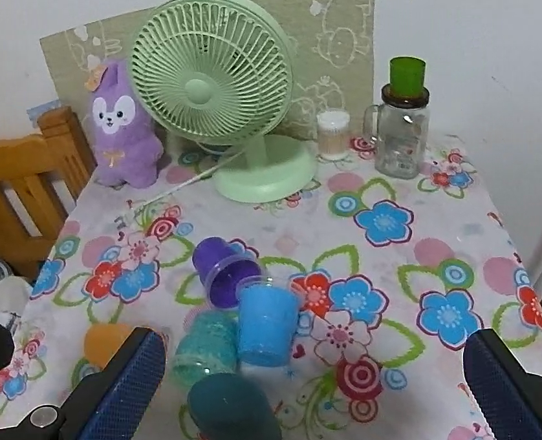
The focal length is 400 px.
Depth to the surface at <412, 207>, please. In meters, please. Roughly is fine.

0.56 m or so.

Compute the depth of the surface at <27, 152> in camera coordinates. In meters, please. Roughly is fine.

That's 0.72 m.

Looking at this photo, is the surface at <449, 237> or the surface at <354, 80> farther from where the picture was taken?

I think the surface at <354, 80>.

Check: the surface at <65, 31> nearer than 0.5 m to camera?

no

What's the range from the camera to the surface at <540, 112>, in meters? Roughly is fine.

0.66 m.

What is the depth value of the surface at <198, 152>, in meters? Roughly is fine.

It's roughly 0.76 m from the lens.

